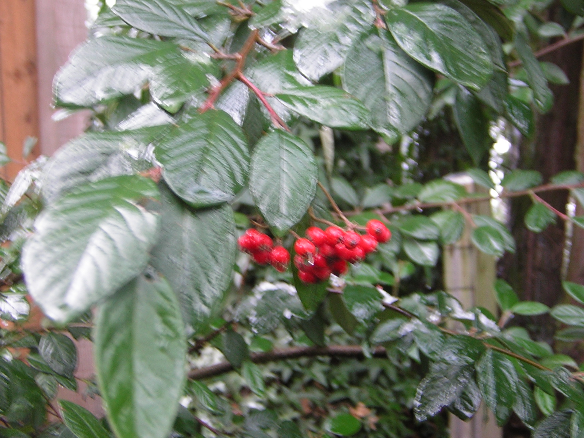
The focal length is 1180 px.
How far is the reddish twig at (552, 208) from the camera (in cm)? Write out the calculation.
Edges: (529, 193), (569, 220)
Actual size ≈ 3.3 cm
Size in pixels = sqrt((569 - 529)^2 + (220 - 193)^2) = 48 px
Depth = focal length * actual size / size in pixels = 1180 * 3.3 / 48 = 81.1 cm
